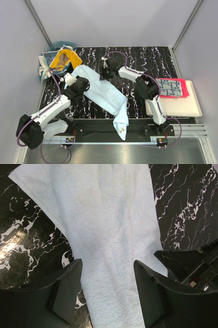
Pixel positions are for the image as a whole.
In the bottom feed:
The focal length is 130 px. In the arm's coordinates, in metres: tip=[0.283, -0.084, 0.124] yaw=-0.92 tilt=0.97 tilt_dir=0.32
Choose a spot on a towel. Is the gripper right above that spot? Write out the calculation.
Towel: at (109, 215)
Spot straight below the gripper: (82, 258)
Error right in the image: about 0.053 m
Error up in the image: about 0.090 m
Image right, in the arm's axes = (cos(yaw), sin(yaw)) = (cos(-0.92), sin(-0.92)) = (0.606, -0.796)
Image up, in the arm's axes = (-sin(yaw), cos(yaw)) = (0.796, 0.606)
Move = error right * image right + error up * image up = 0.053 * (0.606, -0.796) + 0.090 * (0.796, 0.606) = (0.104, 0.012) m
Target = tip + move = (0.283, -0.084) + (0.104, 0.012) = (0.387, -0.072) m
Length of the move = sqrt(0.104^2 + 0.012^2) = 0.105 m
Lined up (within 0.02 m)? 0.105 >= 0.02, so no
